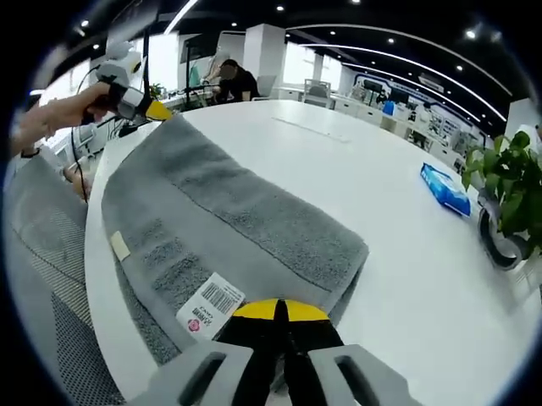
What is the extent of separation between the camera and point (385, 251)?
6.66 inches

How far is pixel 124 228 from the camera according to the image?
13.5 centimetres

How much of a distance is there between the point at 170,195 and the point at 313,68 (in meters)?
6.761

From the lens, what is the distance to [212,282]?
0.386 ft

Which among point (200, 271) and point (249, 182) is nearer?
point (200, 271)

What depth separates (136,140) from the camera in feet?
1.301

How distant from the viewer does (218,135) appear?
0.390m

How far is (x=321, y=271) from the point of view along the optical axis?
0.129 m

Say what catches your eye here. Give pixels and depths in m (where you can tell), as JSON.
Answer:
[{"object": "blue packet", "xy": [445, 190]}, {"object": "white table", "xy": [373, 161], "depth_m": 0.363}, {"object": "grey towel", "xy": [229, 216], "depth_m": 0.160}, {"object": "potted plant", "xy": [508, 190]}, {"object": "barcode label", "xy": [209, 306], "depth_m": 0.105}]

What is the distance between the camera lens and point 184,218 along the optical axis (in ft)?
0.507

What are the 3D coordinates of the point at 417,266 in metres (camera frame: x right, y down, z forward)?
(0.163, 0.058, 0.154)

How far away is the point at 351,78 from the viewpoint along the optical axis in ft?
15.294

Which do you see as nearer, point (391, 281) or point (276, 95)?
point (391, 281)

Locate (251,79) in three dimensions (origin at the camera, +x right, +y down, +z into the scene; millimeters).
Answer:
(-327, -1745, 1786)

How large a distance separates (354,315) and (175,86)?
4.495 meters

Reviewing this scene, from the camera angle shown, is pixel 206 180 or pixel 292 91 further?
pixel 292 91

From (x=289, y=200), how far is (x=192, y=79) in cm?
206.8

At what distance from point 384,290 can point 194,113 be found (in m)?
0.861
